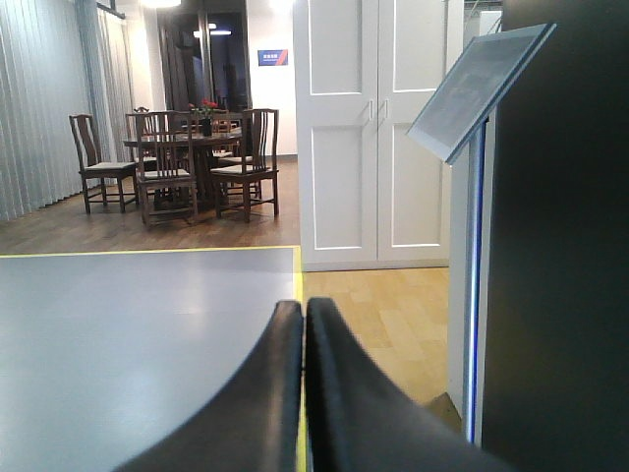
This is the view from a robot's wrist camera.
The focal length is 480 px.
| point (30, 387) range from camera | 1.57 meters. |
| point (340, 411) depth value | 0.07 meters. |
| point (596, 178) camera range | 0.71 meters. |
